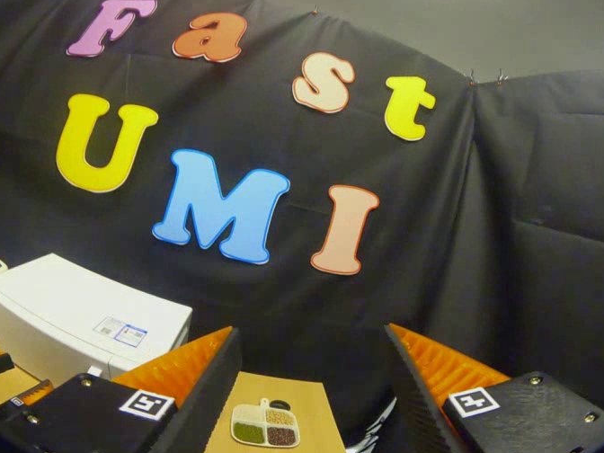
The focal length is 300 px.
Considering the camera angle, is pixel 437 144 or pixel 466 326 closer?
pixel 466 326

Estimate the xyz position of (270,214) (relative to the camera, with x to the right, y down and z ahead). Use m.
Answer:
(-0.086, -0.038, 0.794)

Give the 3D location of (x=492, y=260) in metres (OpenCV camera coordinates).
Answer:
(0.552, 0.119, 0.699)

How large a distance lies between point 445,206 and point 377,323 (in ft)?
1.608

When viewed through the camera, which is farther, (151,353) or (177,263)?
(177,263)

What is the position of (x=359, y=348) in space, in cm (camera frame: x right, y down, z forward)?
(18.2, 45.2, 84.9)

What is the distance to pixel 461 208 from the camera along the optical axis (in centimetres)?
82.8

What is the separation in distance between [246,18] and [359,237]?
0.916 m

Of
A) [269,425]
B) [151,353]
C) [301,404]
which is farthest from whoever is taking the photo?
[301,404]

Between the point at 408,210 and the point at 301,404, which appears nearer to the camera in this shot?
the point at 301,404

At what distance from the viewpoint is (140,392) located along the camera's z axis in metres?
0.071

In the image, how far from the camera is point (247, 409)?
54.9 centimetres

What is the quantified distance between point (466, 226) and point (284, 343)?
692mm

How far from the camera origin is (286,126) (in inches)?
30.87

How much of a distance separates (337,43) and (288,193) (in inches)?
24.70

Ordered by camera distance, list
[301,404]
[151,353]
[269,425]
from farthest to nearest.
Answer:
1. [301,404]
2. [269,425]
3. [151,353]

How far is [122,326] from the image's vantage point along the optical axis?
430 mm

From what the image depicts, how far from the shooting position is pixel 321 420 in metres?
0.576

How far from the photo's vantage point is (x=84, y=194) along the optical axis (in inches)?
26.14

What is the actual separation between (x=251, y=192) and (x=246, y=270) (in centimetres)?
24.7

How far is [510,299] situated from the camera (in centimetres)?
60.2

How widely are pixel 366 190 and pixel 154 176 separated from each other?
623mm

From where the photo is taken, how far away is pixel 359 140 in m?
0.841
